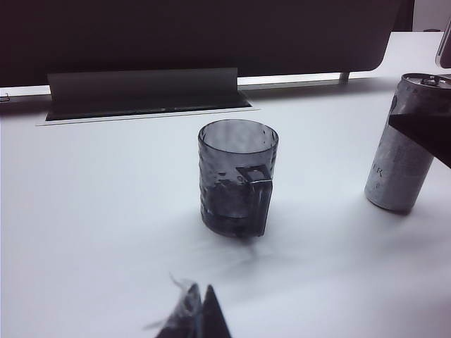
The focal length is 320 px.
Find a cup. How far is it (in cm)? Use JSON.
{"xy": [235, 174], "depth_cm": 28.1}
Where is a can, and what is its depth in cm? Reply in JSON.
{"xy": [402, 163], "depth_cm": 34.1}
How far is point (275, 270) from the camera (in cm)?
28.8
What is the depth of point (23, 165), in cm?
41.6
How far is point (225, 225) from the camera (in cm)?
31.5
